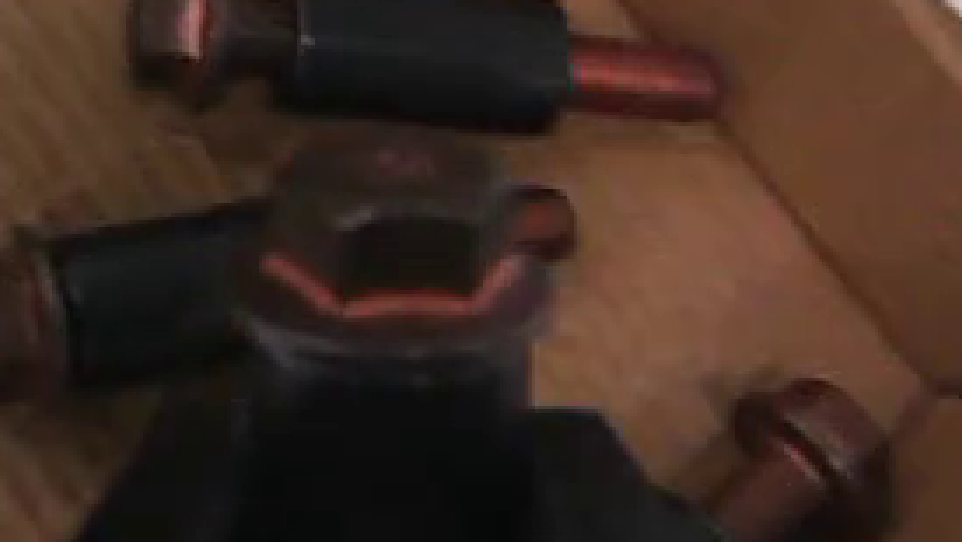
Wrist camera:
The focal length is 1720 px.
**Question:** If the copper-toned bolt at (813,477) were pushed directly toward the centre of the photo, which way would it move in the image, left or right? Return JSON.
**Answer:** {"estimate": "left"}

**Question:** If you ran np.fliplr on the photo, which side would the copper-toned bolt at (813,477) appear on, right or left? Return JSON.
**Answer:** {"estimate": "left"}

